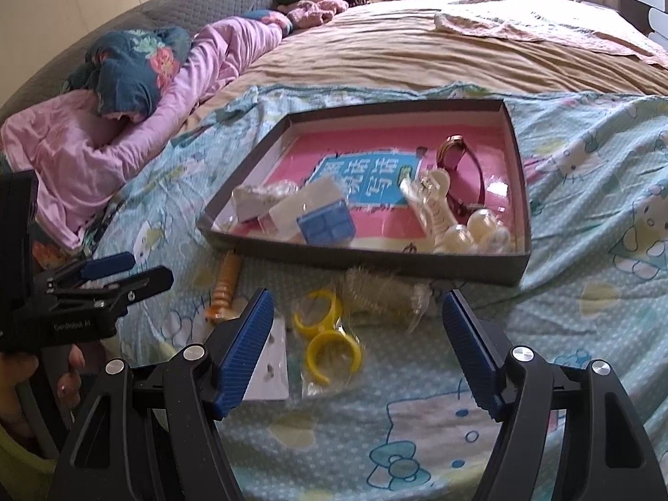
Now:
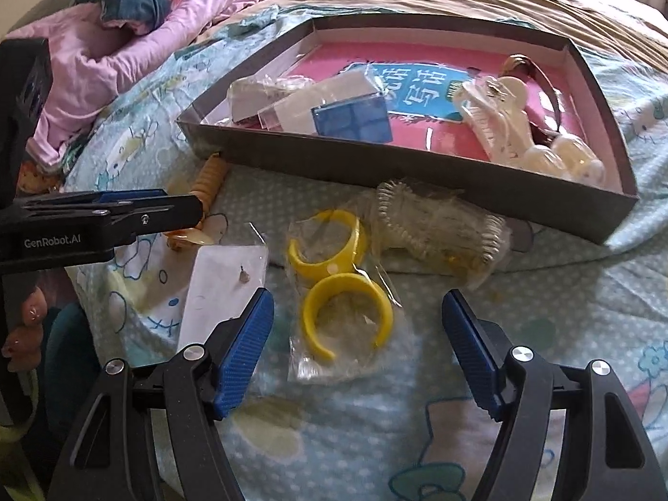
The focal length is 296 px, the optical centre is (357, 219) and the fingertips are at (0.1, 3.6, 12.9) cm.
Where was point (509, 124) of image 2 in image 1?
[436, 210]
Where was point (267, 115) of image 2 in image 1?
[265, 220]
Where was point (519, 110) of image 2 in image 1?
[443, 197]
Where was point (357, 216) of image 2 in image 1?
[334, 293]
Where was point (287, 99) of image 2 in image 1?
[277, 206]
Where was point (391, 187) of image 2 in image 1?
[354, 272]
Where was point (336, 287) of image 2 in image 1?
[324, 340]
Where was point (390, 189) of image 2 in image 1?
[354, 273]
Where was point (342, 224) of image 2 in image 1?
[326, 299]
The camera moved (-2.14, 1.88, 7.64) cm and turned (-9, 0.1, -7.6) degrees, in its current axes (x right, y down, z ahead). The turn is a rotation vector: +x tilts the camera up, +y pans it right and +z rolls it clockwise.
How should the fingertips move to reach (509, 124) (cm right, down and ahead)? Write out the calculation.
Match in image 1: (436, 210)
Lens distortion: too large to triangulate
Depth by eye ≈ 13.7 cm
Right of the camera ≈ 8.1 cm
Down from the camera ≈ -5.1 cm
Offset = (right, down, depth) - fingertips = (8.1, -5.1, 13.7) - (0.1, 3.6, 12.9) = (8.0, -8.7, 0.8) cm
Would the fingertips close on that exact spot? no
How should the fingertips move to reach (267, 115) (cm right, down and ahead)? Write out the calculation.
Match in image 1: (265, 220)
Lens distortion: too large to triangulate
Depth by eye ≈ 19.1 cm
Right of the camera ≈ -6.3 cm
Down from the camera ≈ -7.3 cm
Offset = (right, down, depth) - fingertips = (-6.3, -7.3, 19.1) - (0.1, 3.6, 12.9) = (-6.4, -10.9, 6.2) cm
Would the fingertips close on that exact spot? no
